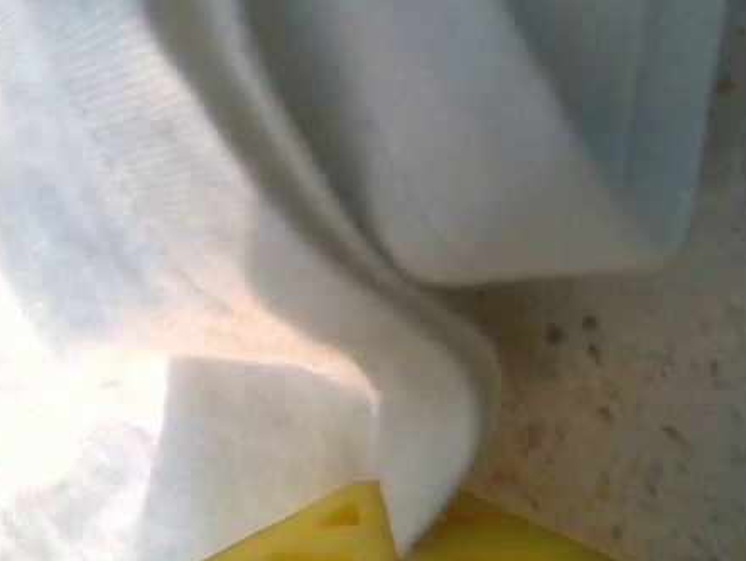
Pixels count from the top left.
sideways alignment to the cloth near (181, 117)	0.030 metres to the left.
fingers to the cloth forward along the gripper's pointing direction	0.019 metres.
